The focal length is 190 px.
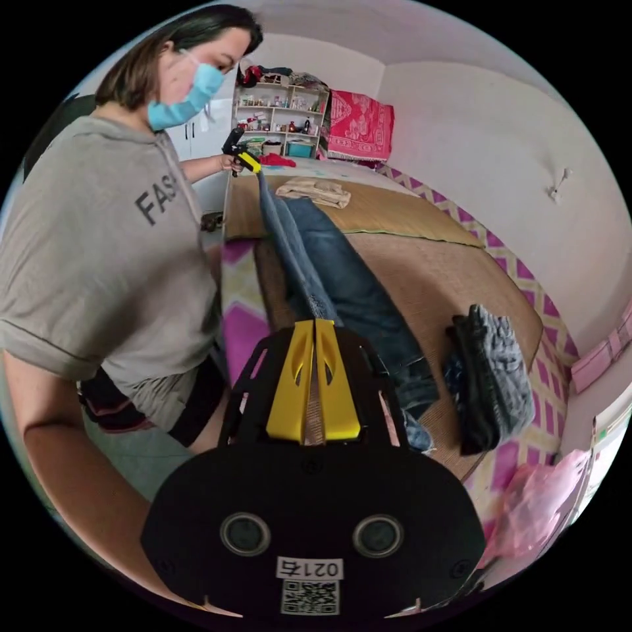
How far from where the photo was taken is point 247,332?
1.381ft

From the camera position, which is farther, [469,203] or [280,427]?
[469,203]

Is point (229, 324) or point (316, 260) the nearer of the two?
point (229, 324)

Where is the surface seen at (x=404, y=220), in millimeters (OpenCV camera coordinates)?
(562, -666, 1057)

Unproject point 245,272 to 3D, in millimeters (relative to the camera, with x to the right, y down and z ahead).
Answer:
(-227, -152, 536)

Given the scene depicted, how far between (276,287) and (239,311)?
124mm

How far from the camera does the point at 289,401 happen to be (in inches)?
2.73

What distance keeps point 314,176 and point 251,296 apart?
4.891ft

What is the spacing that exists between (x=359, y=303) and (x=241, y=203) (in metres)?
0.795

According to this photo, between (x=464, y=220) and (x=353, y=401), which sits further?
(x=464, y=220)

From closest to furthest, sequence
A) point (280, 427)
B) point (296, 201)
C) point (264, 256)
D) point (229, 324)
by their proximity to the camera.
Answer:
point (280, 427) → point (229, 324) → point (264, 256) → point (296, 201)

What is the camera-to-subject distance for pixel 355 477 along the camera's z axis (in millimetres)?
42

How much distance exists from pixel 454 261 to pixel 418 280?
0.495 m

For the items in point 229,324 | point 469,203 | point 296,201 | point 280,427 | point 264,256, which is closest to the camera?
point 280,427

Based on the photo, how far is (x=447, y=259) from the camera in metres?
0.893

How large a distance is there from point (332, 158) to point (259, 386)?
9.857 feet

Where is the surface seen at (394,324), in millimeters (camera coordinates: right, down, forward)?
(205, 8, 492)

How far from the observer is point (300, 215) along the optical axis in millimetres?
771

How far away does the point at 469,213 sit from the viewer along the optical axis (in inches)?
53.33

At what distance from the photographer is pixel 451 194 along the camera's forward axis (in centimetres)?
146.1

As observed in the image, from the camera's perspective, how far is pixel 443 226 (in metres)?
1.243

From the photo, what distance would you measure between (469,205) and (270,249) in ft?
6.844

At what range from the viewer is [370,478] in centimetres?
4.1
